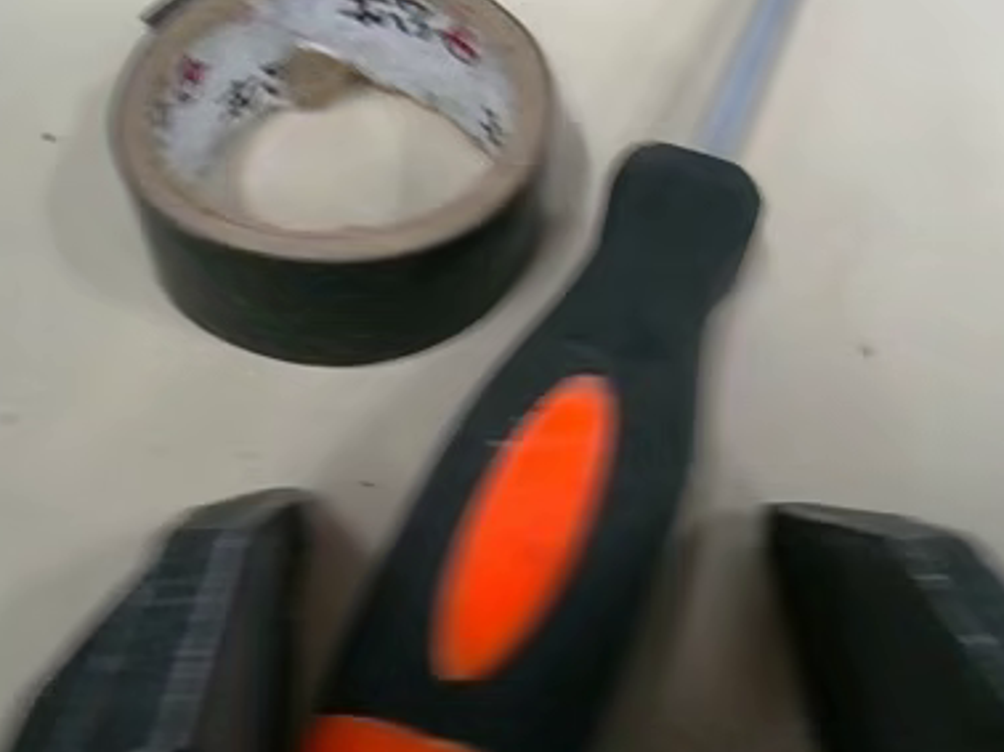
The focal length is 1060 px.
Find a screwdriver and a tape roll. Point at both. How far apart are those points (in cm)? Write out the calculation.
Screwdriver: at (548, 535), depth ≈ 9.6 cm
Tape roll: at (335, 147), depth ≈ 13.2 cm
Difference in the image plane ≈ 5.3 cm
Depth difference = 13.2 - 9.6 = 3.6 cm
Distance = √(difference in the image plane² + depth difference²) = √(5.3² + 3.6²) = 6.4 cm
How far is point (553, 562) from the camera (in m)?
0.10
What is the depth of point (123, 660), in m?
0.07
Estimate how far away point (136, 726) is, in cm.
6.5
